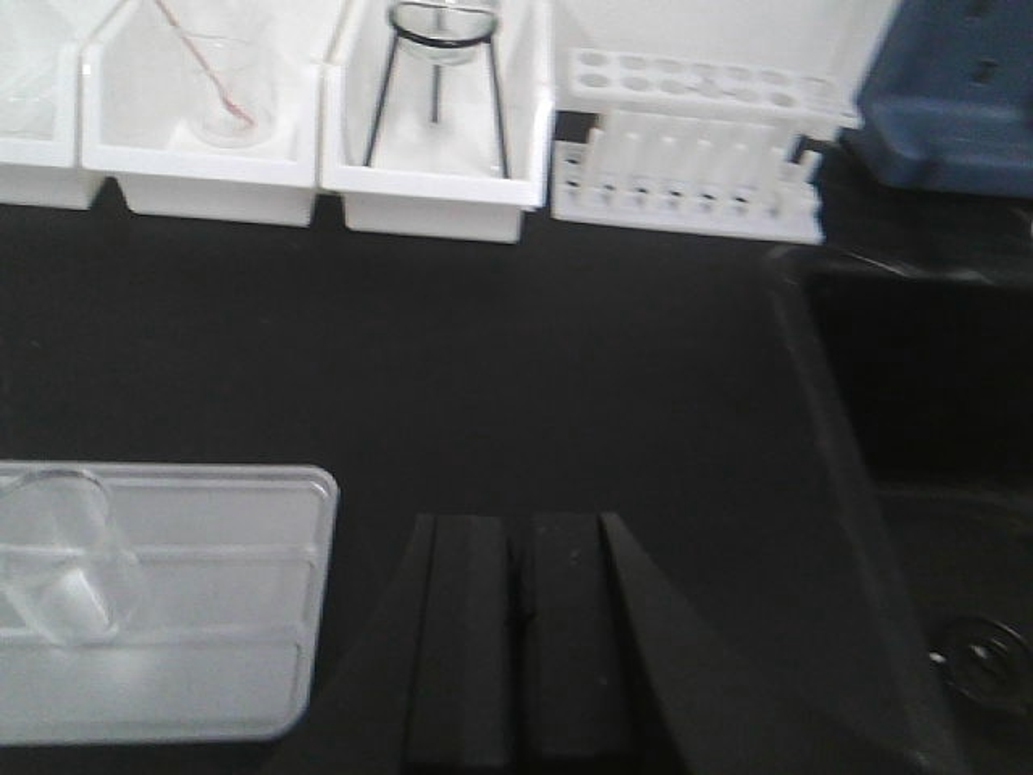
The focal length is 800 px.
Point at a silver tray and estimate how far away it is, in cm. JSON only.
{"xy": [242, 648], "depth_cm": 37.9}
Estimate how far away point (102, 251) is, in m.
0.56
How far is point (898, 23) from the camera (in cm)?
68.4
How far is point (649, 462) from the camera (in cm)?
48.3
